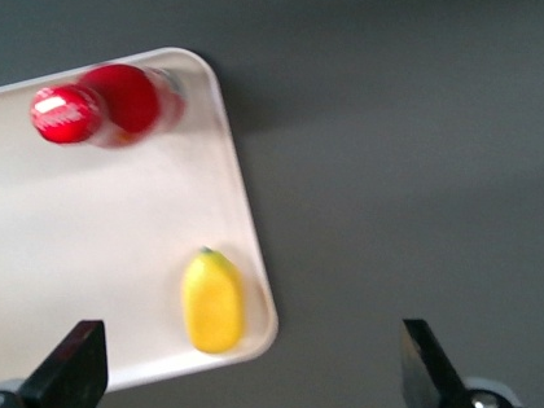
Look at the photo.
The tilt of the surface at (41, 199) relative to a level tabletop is 0°.
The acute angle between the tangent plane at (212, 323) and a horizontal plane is 1°.
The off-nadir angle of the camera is 13°.
